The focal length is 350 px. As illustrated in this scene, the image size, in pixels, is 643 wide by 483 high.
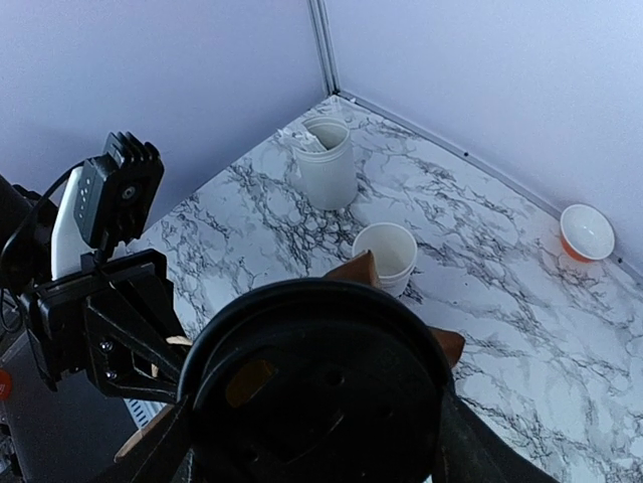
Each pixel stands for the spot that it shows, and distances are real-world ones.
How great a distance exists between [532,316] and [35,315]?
0.617 metres

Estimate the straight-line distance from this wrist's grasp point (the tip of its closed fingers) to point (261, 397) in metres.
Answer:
0.019

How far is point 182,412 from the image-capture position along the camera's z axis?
0.270ft

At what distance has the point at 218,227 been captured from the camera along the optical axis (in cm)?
71.2

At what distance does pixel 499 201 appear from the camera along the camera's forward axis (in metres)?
0.615

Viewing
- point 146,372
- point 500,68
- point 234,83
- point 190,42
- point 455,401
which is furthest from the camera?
point 234,83

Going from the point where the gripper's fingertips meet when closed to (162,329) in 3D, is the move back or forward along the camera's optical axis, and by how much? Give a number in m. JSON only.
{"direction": "forward", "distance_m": 0.070}

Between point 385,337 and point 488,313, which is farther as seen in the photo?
point 488,313

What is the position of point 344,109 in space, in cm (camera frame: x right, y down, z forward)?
(8.1, -33.5, 85.8)

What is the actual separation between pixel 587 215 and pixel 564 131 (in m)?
0.165

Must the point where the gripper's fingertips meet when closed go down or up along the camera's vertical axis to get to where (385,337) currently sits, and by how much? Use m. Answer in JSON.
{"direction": "up", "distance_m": 0.025}

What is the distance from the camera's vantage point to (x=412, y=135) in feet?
2.488

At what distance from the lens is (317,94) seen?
3.078 feet

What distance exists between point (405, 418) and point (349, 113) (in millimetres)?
847

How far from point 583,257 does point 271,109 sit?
78.9cm

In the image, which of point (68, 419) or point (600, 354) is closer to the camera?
point (600, 354)

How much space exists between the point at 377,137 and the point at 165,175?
20.17 inches

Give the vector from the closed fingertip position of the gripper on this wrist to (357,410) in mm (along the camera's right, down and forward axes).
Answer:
(11, -5, -7)

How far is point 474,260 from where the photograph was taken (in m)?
0.561

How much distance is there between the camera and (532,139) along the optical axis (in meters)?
0.544

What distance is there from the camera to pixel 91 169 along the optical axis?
5.06 inches

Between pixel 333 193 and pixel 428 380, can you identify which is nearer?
pixel 428 380

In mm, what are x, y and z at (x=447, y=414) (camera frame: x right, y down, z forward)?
(38, 49, 84)

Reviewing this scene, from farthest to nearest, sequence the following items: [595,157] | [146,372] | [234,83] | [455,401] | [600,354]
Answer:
[234,83] → [595,157] → [600,354] → [146,372] → [455,401]

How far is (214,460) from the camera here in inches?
3.32

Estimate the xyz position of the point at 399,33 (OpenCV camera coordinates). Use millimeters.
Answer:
(184, -435, 635)

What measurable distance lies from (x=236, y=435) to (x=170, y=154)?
77.9 centimetres
